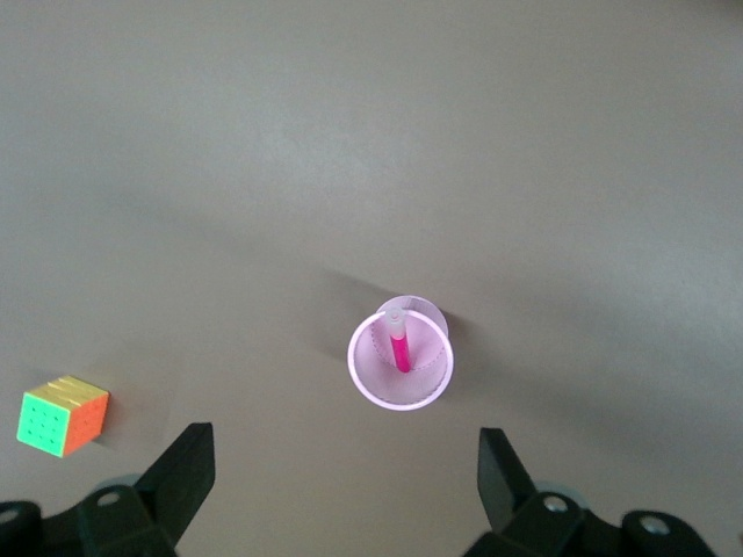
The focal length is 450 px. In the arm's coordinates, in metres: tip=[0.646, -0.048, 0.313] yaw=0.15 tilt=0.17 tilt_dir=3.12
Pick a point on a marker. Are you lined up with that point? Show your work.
Marker: pixel (398, 347)
Going straight down, the gripper lands at: (415, 325)
Gap right in the picture ≈ -0.011 m
Gap up in the picture ≈ -0.011 m
Picture right, in the arm's axes = (cos(yaw), sin(yaw)) = (cos(0.15), sin(0.15)) = (0.989, 0.149)
Picture up, in the arm's axes = (-sin(yaw), cos(yaw)) = (-0.149, 0.989)
Move = gap right · picture right + gap up · picture up = -0.011 · (0.989, 0.149) + (-0.011) · (-0.149, 0.989) = (-0.009, -0.013) m
Target = tip + move = (0.646, -0.048) + (-0.009, -0.013) = (0.637, -0.061) m
Length of the move = √((-0.009)² + (-0.013)²) = 0.016 m
Lined up (within 0.02 m)? 0.016 < 0.02, so yes
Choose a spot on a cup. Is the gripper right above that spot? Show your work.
Cup: pixel (370, 390)
Going straight down, the gripper lands at: (415, 325)
Gap right in the picture ≈ -0.034 m
Gap up in the picture ≈ -0.046 m
Picture right, in the arm's axes = (cos(yaw), sin(yaw)) = (cos(0.15), sin(0.15)) = (0.989, 0.149)
Picture up, in the arm's axes = (-sin(yaw), cos(yaw)) = (-0.149, 0.989)
Move = gap right · picture right + gap up · picture up = -0.034 · (0.989, 0.149) + (-0.046) · (-0.149, 0.989) = (-0.027, -0.051) m
Target = tip + move = (0.646, -0.048) + (-0.027, -0.051) = (0.619, -0.099) m
Length of the move = √((-0.027)² + (-0.051)²) = 0.058 m
Lined up (within 0.02 m)? 0.058 ≥ 0.02, so no
